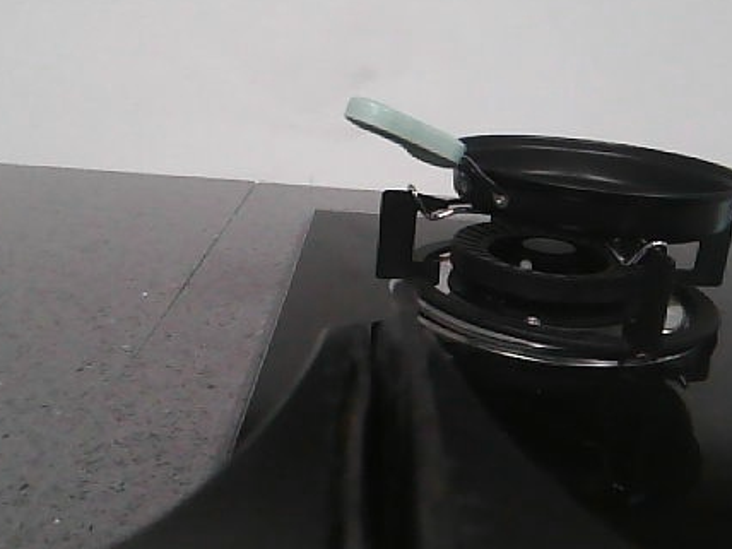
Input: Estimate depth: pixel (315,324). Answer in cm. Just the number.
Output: 44.8
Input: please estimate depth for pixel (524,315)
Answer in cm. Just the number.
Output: 43.1
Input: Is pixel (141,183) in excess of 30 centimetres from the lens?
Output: yes
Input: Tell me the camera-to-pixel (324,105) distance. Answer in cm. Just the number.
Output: 72.9
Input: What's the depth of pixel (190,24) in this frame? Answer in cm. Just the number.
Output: 70.5
